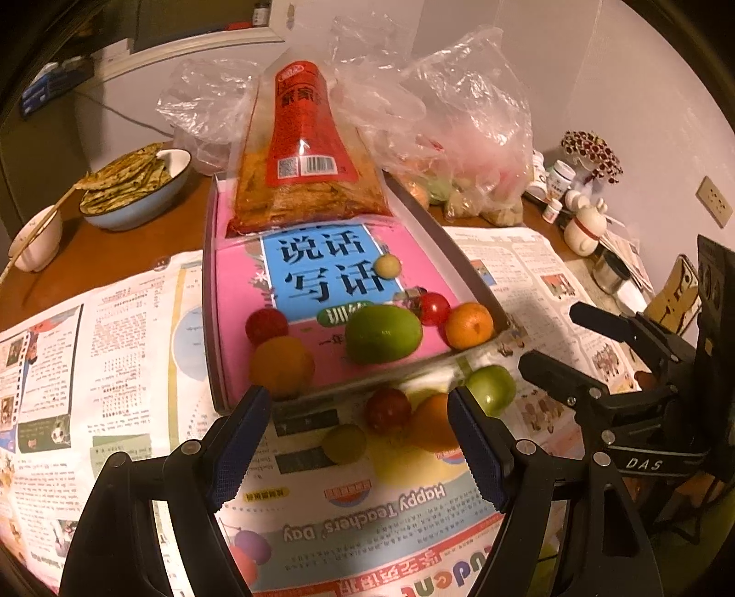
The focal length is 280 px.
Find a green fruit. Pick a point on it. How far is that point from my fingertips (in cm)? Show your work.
Where the fingertips would meet: at (361, 388), depth ≈ 13.1 cm
Green fruit: at (381, 332), depth ≈ 17.7 cm
Ahead = object depth − fingertip depth = 17.7 − 13.1 = 4.6 cm
Right of the fingertips ≈ 1.2 cm
Down from the fingertips ≈ -2.3 cm
Total distance = √(ahead² + right² + down²) = √(4.6² + 1.2² + (-2.3)²) = 5.3 cm
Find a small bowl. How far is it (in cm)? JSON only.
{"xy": [138, 212], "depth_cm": 24.7}
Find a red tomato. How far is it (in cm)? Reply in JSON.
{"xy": [264, 324], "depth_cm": 18.3}
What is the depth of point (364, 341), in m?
0.18
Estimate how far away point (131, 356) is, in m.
0.18
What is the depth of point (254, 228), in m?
0.26
